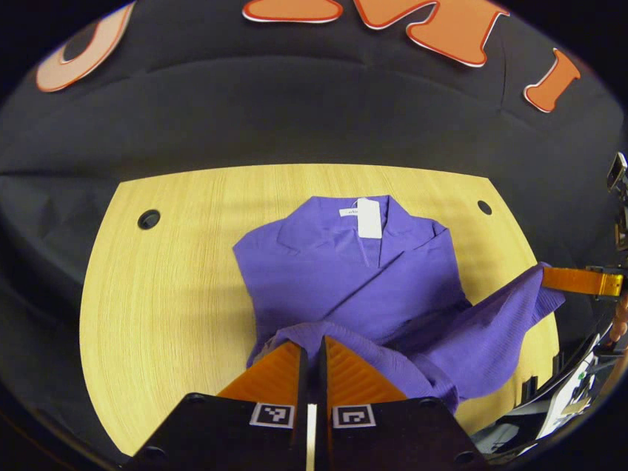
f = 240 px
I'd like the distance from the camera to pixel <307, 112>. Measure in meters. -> 0.368 meters
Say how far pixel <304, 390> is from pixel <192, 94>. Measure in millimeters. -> 435 millimeters
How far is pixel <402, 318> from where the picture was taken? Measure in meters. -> 0.346 meters
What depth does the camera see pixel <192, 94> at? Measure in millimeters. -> 280 millimeters
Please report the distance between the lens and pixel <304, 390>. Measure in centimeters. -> 8.1 centimeters
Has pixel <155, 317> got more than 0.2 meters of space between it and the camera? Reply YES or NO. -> YES
